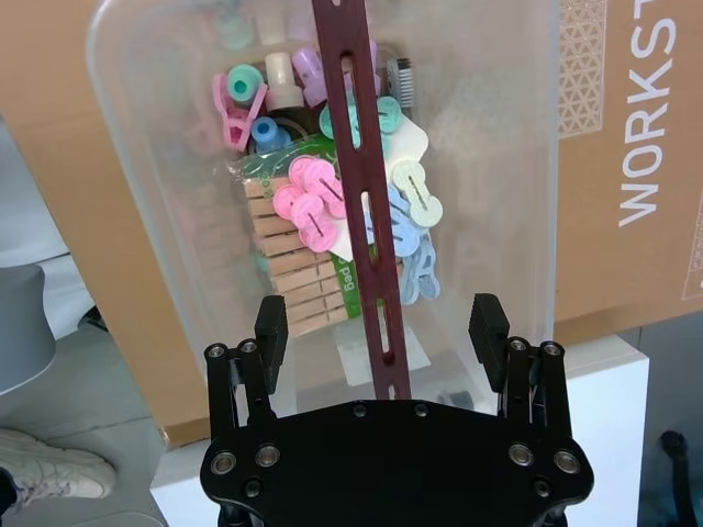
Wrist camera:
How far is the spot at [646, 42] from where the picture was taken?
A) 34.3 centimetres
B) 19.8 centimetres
A
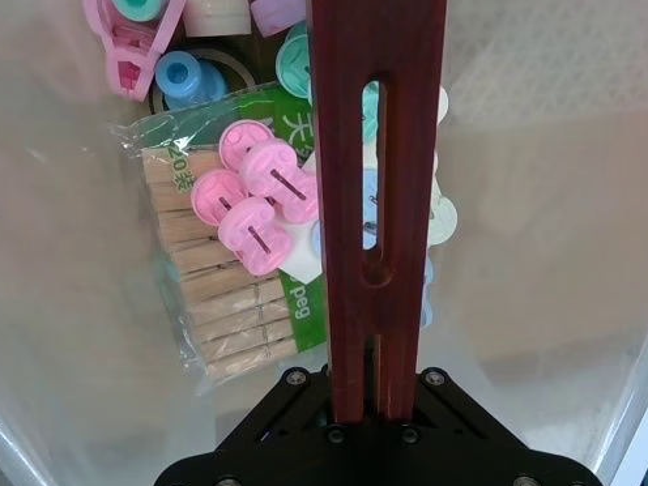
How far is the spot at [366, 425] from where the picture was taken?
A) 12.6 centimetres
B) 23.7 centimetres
A
